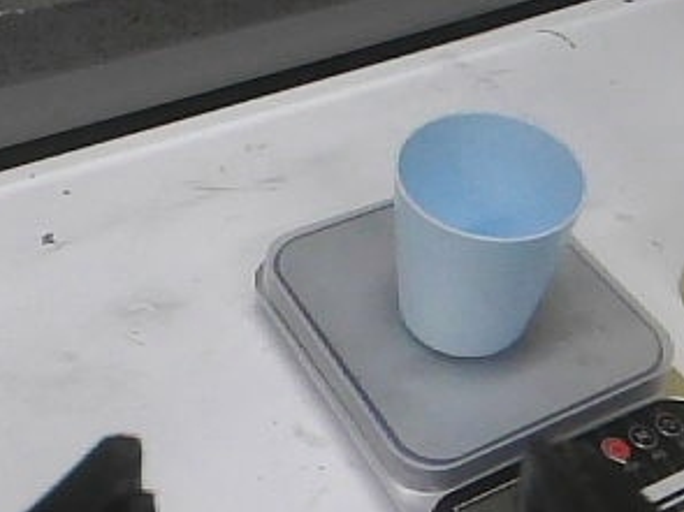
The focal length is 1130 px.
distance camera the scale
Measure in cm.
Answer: 45.4 centimetres
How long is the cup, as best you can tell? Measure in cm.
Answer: 9.8 centimetres
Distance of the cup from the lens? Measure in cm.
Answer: 47.8 centimetres
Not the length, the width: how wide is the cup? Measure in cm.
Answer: 6.6 centimetres
